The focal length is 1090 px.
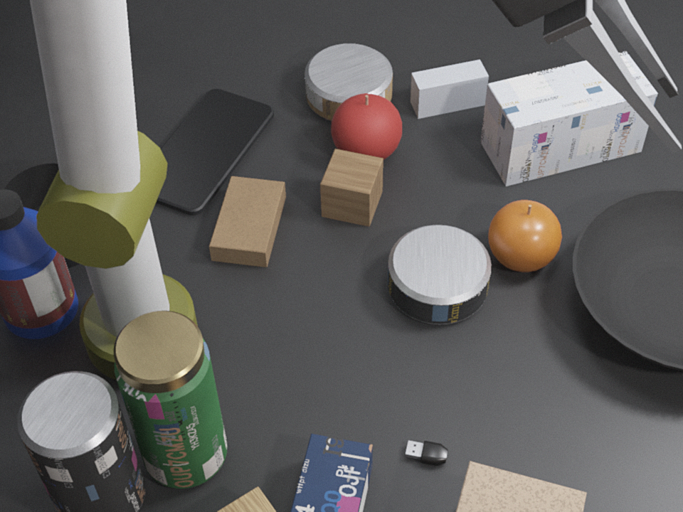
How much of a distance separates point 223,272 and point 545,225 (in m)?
0.276

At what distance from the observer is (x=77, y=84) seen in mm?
644

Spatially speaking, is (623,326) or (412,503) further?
(623,326)

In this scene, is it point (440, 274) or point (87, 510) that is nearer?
point (87, 510)

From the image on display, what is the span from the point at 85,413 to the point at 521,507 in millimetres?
294

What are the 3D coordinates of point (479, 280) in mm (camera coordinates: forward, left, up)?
(886, -112, -20)

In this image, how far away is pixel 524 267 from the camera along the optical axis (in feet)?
2.985

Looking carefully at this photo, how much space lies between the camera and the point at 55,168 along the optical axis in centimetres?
96.5

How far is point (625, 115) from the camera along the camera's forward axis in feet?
3.199

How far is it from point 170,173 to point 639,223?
422 mm

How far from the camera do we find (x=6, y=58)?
1123 millimetres

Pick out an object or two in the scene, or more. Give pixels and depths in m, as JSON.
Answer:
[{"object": "plug", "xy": [427, 452], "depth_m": 0.817}, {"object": "block", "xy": [449, 89], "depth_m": 1.038}]

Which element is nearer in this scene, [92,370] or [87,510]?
[87,510]

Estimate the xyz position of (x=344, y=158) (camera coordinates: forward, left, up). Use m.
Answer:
(0.962, -0.003, 0.086)

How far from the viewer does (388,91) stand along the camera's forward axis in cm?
104.9

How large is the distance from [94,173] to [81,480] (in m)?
0.203

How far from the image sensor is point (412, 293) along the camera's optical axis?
0.881 meters

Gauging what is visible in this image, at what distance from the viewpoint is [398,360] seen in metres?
0.880
